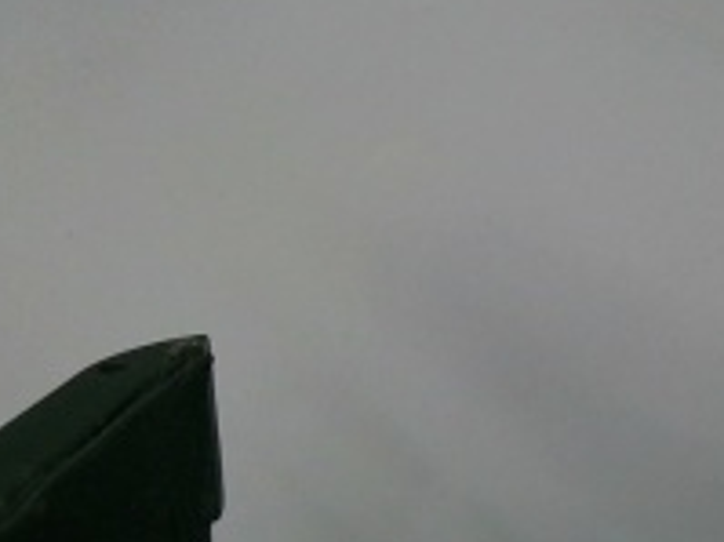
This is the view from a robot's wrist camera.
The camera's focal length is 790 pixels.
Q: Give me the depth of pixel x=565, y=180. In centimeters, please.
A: 19.6 cm
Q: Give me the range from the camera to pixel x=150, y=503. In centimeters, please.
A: 8.0 cm
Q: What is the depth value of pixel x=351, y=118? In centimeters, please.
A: 22.6 cm
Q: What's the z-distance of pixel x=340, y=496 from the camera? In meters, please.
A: 0.152 m
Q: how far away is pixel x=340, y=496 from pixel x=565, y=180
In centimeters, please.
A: 9.7 cm
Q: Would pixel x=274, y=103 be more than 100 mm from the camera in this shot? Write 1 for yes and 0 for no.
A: 1
